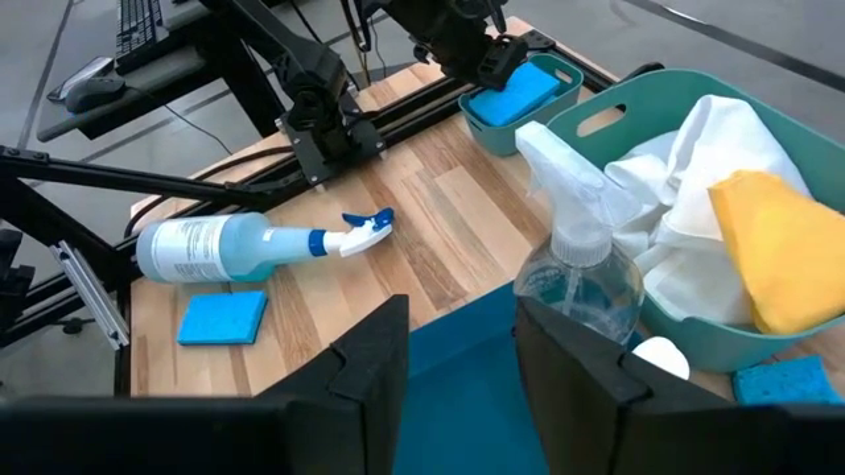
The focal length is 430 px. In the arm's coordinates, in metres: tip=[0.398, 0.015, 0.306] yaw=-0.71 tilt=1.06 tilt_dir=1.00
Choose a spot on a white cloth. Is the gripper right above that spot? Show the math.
White cloth: pixel (687, 172)
Spot straight below the gripper: below the image
Gap right in the image ≈ 0.182 m
Gap up in the image ≈ 0.238 m
Image right, in the arm's axes = (cos(yaw), sin(yaw)) = (cos(-0.71), sin(-0.71)) = (0.758, -0.652)
Image up, in the arm's axes = (-sin(yaw), cos(yaw)) = (0.652, 0.758)
Move = gap right × image right + gap up × image up = 0.182 × (0.758, -0.652) + 0.238 × (0.652, 0.758) = (0.293, 0.062) m
Target = tip + move = (0.398, 0.015) + (0.293, 0.062) = (0.691, 0.077) m
Length of the move = √(0.293² + 0.062²) = 0.299 m
Lined up (within 0.02 m)? 0.299 ≥ 0.02, so no
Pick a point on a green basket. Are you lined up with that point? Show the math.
Green basket: pixel (621, 126)
Spot straight below the gripper: below the image
Gap right in the image ≈ 0.155 m
Gap up in the image ≈ 0.339 m
Image right, in the arm's axes = (cos(yaw), sin(yaw)) = (cos(-0.71), sin(-0.71)) = (0.758, -0.652)
Image up, in the arm's axes = (-sin(yaw), cos(yaw)) = (0.652, 0.758)
Move = gap right × image right + gap up × image up = 0.155 × (0.758, -0.652) + 0.339 × (0.652, 0.758) = (0.339, 0.156) m
Target = tip + move = (0.398, 0.015) + (0.339, 0.156) = (0.737, 0.171) m
Length of the move = √(0.339² + 0.156²) = 0.373 m
Lined up (within 0.02 m)? 0.373 ≥ 0.02, so no
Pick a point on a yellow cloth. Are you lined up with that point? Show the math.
Yellow cloth: pixel (780, 244)
Spot straight below the gripper: below the image
Gap right in the image ≈ 0.222 m
Gap up in the image ≈ 0.154 m
Image right, in the arm's axes = (cos(yaw), sin(yaw)) = (cos(-0.71), sin(-0.71)) = (0.758, -0.652)
Image up, in the arm's axes = (-sin(yaw), cos(yaw)) = (0.652, 0.758)
Move = gap right × image right + gap up × image up = 0.222 × (0.758, -0.652) + 0.154 × (0.652, 0.758) = (0.269, -0.028) m
Target = tip + move = (0.398, 0.015) + (0.269, -0.028) = (0.667, -0.013) m
Length of the move = √(0.269² + (-0.028)²) = 0.270 m
Lined up (within 0.02 m)? 0.270 ≥ 0.02, so no
